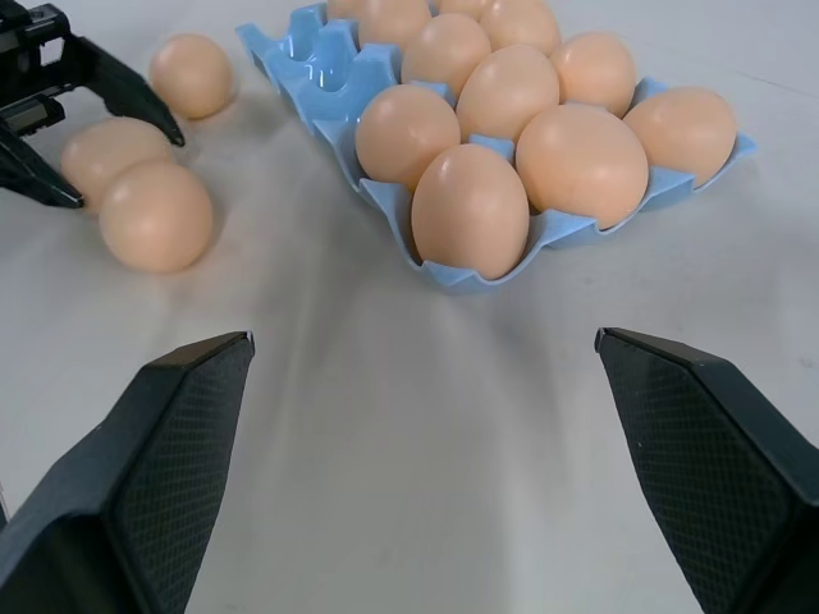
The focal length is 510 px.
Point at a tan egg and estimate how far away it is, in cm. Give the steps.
Pixel: (683, 127)
Opposite edges: (664, 93), (714, 174)
Apparent size = sqrt((714 - 664)^2 + (174 - 93)^2) = 95 px
Real size ≈ 3.7 cm
Distance from the camera = focal length * real size / apparent size = 510 * 3.7 / 95 = 19.9 cm
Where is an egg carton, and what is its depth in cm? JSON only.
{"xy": [316, 67], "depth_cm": 27.1}
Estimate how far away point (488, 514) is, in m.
0.139
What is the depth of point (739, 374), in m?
0.072
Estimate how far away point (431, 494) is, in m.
0.144
